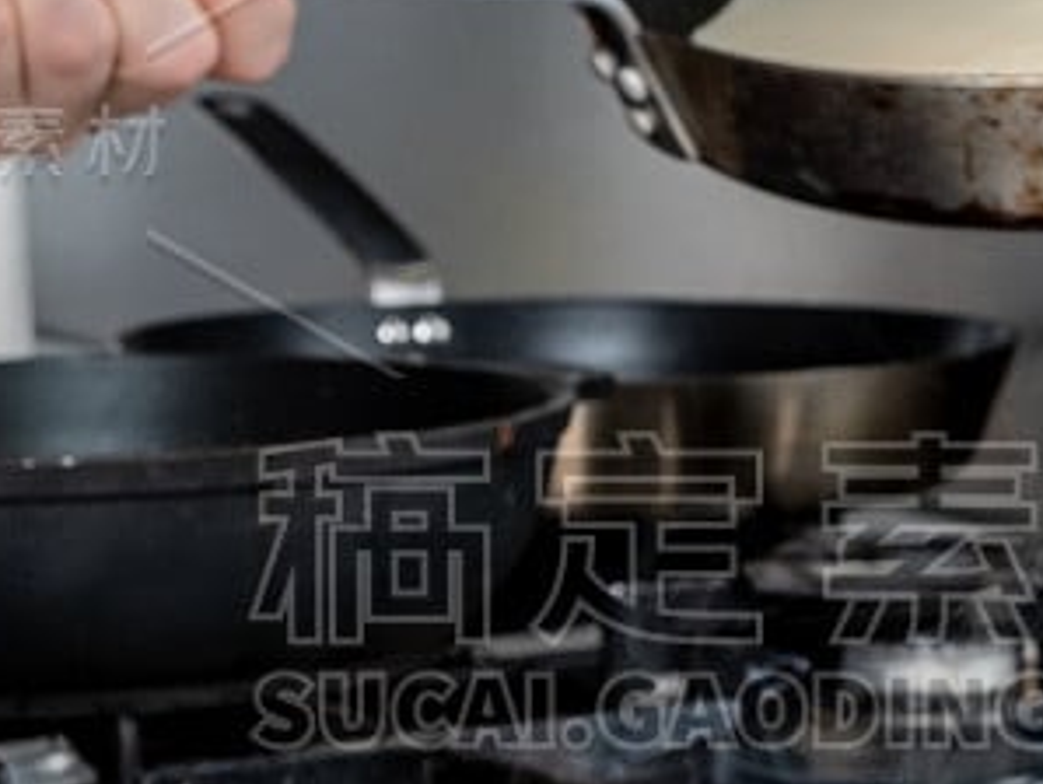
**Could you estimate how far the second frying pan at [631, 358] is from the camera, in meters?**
1.50 meters

